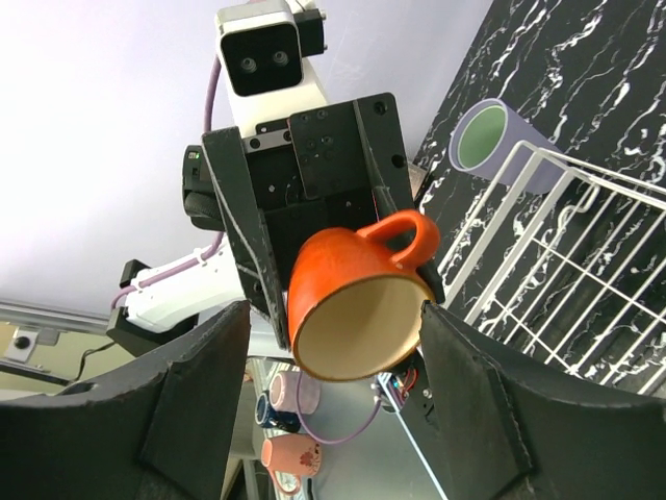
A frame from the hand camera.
**Question:** The spot at pixel (529, 242) to the spot at pixel (396, 436), how far? [mm]
**Answer:** Around 366mm.

**Question:** What is the Euclidean distance between the spot at pixel (46, 231) and the spot at pixel (581, 184)? [mm]
**Answer:** Around 834mm.

**Question:** Next, the distance between the spot at pixel (59, 282) and the spot at pixel (494, 154). [mm]
**Answer:** Around 776mm.

**Question:** Pick the nearer of the spot at pixel (59, 282) and the spot at pixel (163, 364).
**Answer:** The spot at pixel (163, 364).

**Question:** For this image, determine the depth of the spot at pixel (396, 436). [mm]
**Answer:** Around 640mm.

**Question:** What's the range from the camera to the spot at pixel (581, 184)? [mm]
**Answer:** Around 474mm.

